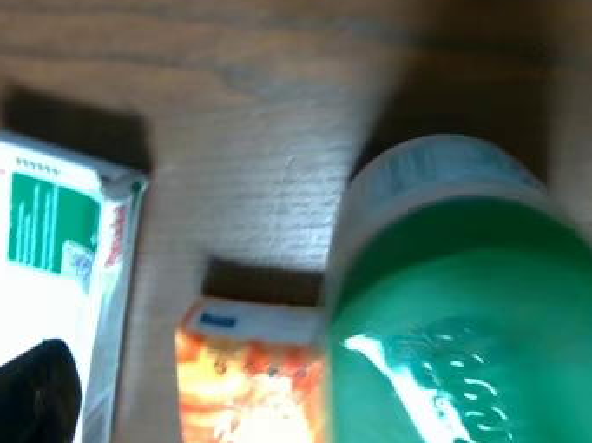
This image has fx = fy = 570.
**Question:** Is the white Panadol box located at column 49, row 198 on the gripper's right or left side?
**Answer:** Left

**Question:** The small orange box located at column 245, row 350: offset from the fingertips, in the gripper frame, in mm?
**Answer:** Left 33 mm, down 54 mm, forward 67 mm

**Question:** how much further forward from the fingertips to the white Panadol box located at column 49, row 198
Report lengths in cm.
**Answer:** About 8.3 cm

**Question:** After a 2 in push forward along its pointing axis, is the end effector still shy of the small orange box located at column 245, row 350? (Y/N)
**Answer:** Y

